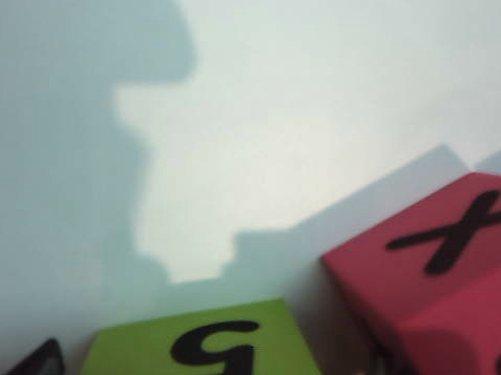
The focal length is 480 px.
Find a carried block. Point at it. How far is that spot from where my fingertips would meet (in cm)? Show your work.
Where the fingertips would meet: pixel (213, 359), depth ≈ 9.5 cm
Carried block: pixel (231, 361), depth ≈ 10.1 cm
Forward = object depth - fingertip depth = 10.1 - 9.5 = 0.6 cm
Right of the fingertips ≈ 0.3 cm
Down from the fingertips ≈ 0.3 cm
Distance = sqrt(forward^2 + right^2 + down^2) = sqrt(0.6^2 + 0.3^2 + 0.3^2) = 0.7 cm
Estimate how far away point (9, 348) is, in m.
0.126
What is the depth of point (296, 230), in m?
0.133
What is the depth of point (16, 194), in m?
0.123
